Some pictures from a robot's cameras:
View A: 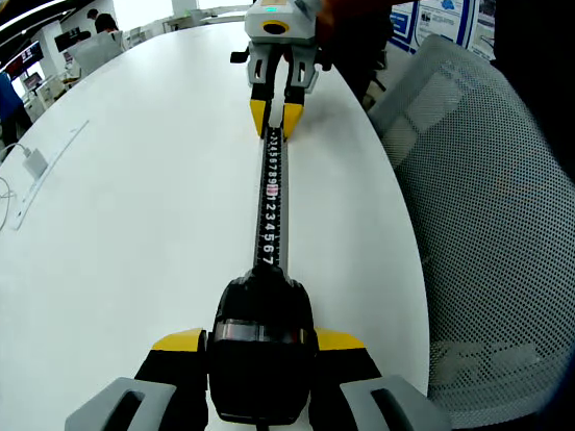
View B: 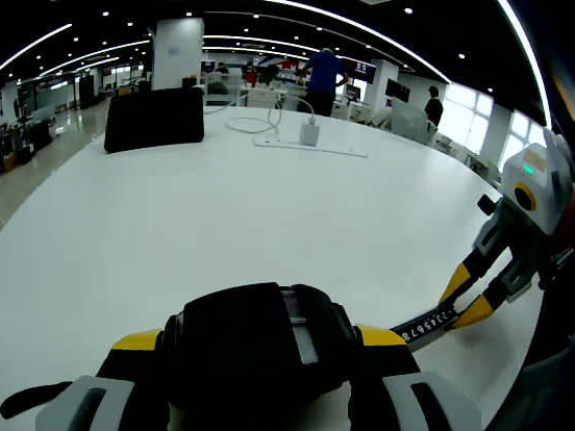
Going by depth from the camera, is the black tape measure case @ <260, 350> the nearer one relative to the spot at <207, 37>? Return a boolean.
True
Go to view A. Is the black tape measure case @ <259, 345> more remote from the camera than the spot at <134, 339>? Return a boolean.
False
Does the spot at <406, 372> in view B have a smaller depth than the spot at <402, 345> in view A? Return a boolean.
True
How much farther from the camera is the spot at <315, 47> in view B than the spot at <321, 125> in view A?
4.713m.
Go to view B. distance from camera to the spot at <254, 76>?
3.483m.
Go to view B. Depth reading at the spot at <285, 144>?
0.496m.
